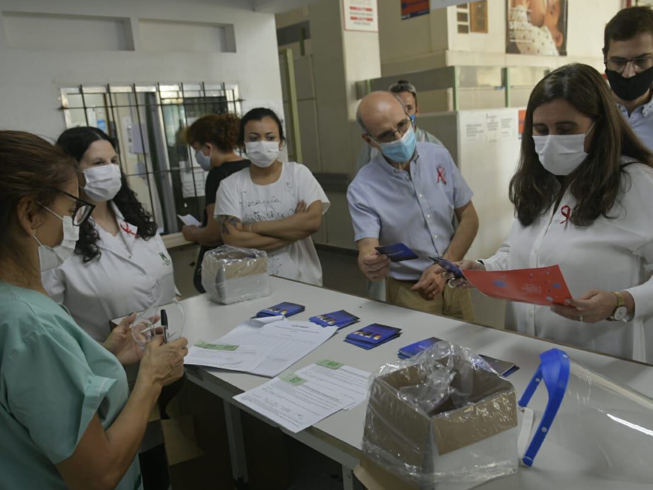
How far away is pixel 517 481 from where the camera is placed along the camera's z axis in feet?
3.13

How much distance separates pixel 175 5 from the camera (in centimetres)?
336

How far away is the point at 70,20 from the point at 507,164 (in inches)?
157

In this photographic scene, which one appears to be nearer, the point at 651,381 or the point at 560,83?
the point at 651,381

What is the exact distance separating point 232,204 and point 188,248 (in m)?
1.33

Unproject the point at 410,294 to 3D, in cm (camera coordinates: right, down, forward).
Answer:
(35, 21, 216)

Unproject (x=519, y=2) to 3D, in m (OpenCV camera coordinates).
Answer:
(2.78, -3.50, 7.48)

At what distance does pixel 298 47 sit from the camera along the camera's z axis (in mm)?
6153

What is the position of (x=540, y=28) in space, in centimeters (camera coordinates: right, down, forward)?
(331, -334, 798)

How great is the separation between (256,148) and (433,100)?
15.9 ft

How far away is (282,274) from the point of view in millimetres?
2613

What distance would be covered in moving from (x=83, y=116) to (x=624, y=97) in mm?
2865

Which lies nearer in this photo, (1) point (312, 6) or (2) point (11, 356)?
(2) point (11, 356)

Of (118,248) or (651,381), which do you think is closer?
(651,381)

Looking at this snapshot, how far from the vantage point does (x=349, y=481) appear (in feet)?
3.98

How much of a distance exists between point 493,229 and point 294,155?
2156 millimetres

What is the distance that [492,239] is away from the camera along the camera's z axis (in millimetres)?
5313

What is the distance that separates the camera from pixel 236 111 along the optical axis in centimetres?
370

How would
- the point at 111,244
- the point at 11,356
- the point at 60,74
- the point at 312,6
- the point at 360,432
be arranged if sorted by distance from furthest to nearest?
the point at 312,6 > the point at 60,74 > the point at 111,244 > the point at 360,432 > the point at 11,356

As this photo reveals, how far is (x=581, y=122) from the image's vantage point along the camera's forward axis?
58.7 inches

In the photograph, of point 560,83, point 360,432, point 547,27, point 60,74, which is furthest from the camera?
point 547,27

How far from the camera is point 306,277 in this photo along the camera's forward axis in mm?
2678

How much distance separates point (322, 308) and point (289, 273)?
63 cm
